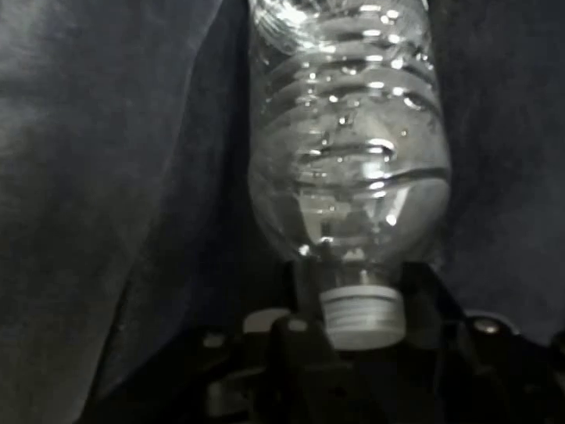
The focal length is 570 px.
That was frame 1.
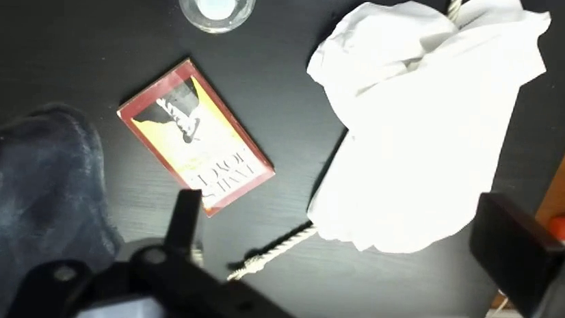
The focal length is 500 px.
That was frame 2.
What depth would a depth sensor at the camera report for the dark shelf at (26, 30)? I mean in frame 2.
55.3 centimetres
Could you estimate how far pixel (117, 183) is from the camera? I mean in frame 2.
65.8 centimetres
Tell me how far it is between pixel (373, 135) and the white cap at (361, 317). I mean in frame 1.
5.0 centimetres
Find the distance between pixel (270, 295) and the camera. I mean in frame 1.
20.0 centimetres
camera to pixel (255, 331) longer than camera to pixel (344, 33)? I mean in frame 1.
no
